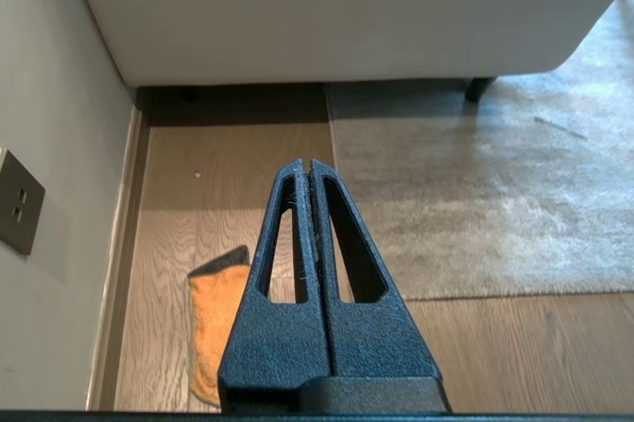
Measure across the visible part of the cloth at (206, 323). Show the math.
Real size ≈ 23.6 cm
Endpoints: (191, 391), (222, 254)
Size in pixels = √((222 − 191)² + (391 − 254)²) = 140 px
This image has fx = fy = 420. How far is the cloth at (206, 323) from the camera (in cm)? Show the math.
Depth = focal length × real size ÷ size in pixels = 420 × 23.6 ÷ 140 = 70.8 cm
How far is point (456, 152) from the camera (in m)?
0.887
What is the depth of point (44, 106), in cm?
50.8
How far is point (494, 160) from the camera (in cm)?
87.9
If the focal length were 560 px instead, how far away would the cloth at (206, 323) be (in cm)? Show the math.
Depth = focal length × real size ÷ size in pixels = 560 × 23.6 ÷ 140 = 94.4 cm
